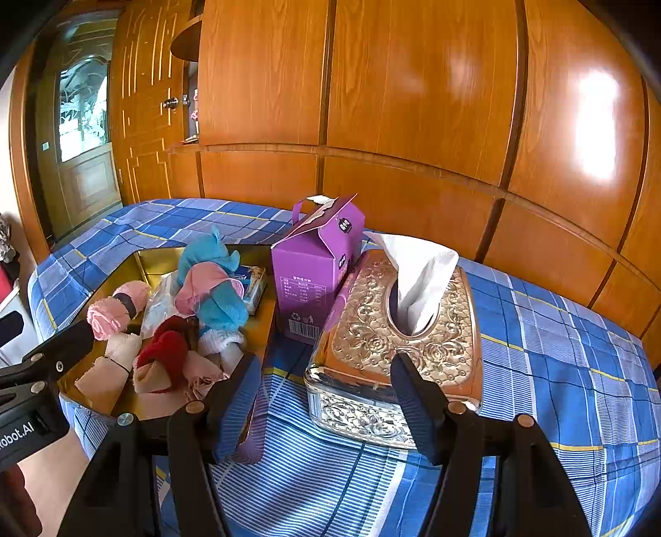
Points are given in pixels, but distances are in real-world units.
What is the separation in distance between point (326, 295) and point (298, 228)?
2.50 inches

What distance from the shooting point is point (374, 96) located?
37.5 cm

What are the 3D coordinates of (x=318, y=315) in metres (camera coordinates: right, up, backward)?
(-0.006, -0.026, -0.240)

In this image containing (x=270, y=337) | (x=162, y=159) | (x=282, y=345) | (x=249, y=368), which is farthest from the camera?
(x=162, y=159)

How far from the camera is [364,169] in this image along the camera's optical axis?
0.47 meters

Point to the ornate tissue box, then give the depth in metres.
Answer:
(372, 330), 0.163 metres

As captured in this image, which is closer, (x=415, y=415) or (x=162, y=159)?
(x=415, y=415)

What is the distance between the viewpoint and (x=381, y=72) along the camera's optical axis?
1.114 feet

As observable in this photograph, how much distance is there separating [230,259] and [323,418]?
0.19 meters

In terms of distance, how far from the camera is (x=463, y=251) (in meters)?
0.49

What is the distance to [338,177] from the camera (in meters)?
0.50

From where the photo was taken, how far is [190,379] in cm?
17.9

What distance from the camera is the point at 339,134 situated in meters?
0.45

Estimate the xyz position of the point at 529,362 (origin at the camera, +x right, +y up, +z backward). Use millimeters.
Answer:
(289, -105, -262)

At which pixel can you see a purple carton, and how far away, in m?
(313,269), 0.211 m

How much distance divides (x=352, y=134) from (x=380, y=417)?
486 millimetres

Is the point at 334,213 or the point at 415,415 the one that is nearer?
the point at 415,415

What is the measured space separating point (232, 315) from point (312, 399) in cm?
10.1

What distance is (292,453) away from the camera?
0.18 m
